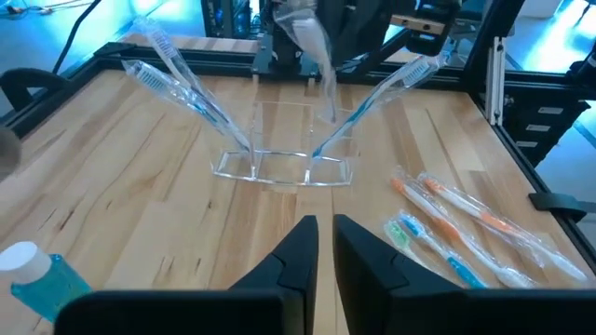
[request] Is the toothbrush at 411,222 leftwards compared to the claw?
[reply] No
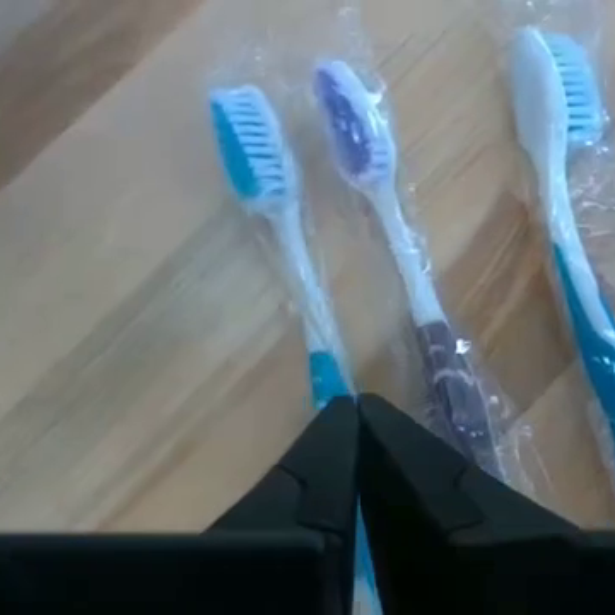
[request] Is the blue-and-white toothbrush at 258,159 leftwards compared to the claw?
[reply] Yes
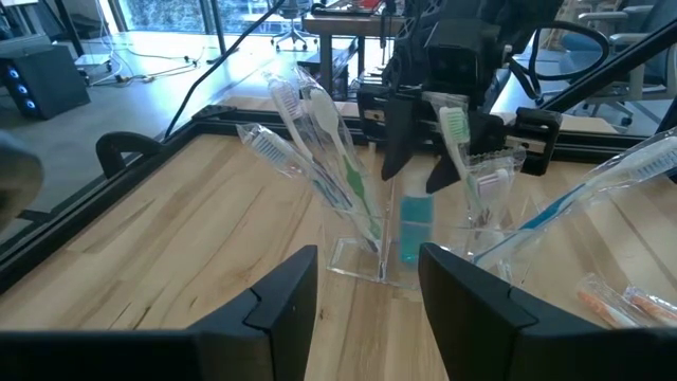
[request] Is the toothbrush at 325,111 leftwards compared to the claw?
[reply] Yes
